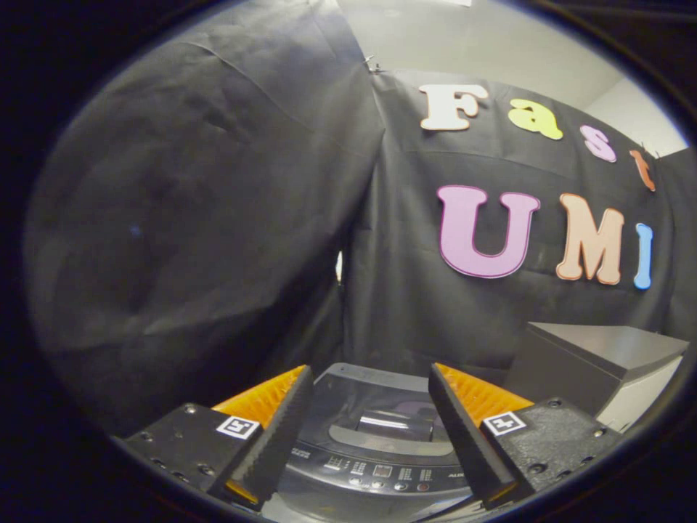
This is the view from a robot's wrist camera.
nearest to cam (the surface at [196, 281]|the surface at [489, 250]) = surface at [196, 281]
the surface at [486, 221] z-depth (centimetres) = 53.3
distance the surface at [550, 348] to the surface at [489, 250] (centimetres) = 33.8
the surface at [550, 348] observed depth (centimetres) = 25.5
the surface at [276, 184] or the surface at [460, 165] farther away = surface at [460, 165]
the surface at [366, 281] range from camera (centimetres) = 60.1
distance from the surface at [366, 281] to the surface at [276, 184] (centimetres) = 35.8
